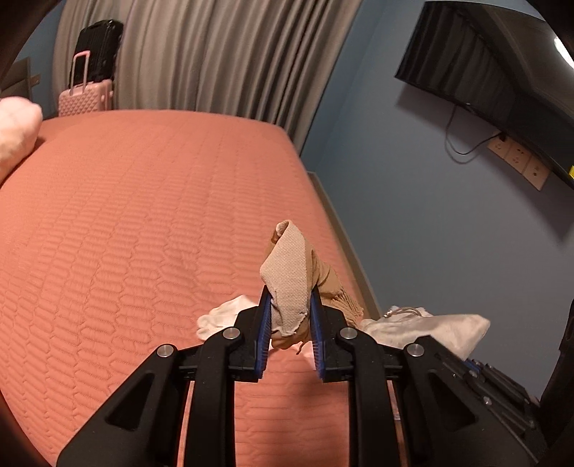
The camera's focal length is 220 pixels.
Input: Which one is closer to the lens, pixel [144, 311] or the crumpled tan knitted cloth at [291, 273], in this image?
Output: The crumpled tan knitted cloth at [291, 273].
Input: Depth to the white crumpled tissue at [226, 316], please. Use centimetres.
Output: 29.3 cm.
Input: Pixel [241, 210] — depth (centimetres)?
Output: 49.6 cm.
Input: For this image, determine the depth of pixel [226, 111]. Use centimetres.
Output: 133.3 cm.
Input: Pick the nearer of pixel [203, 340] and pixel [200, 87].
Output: Pixel [203, 340].
